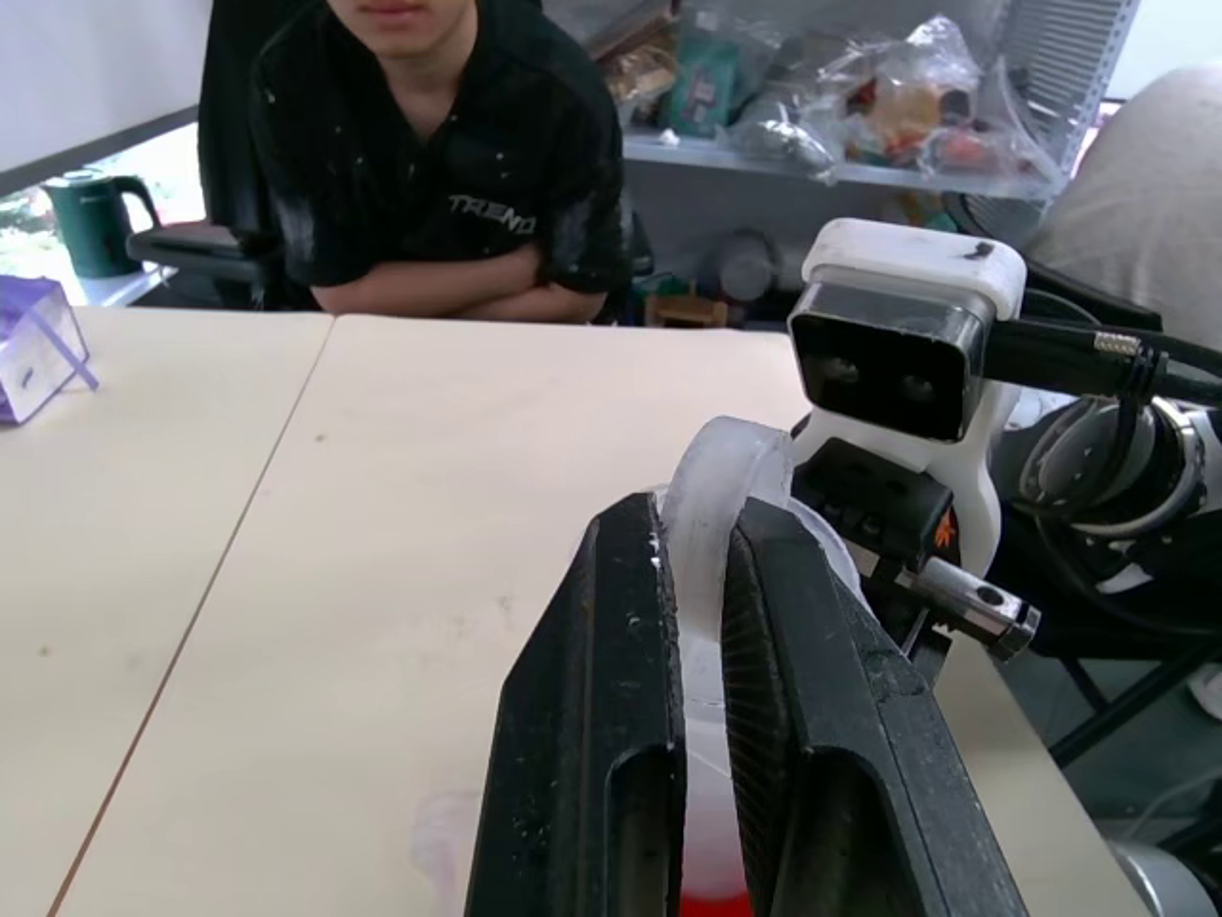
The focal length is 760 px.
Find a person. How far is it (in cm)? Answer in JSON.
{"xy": [440, 151], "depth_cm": 85.8}
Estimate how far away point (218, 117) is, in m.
1.004
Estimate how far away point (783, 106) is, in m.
1.345
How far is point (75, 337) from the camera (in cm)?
48.7
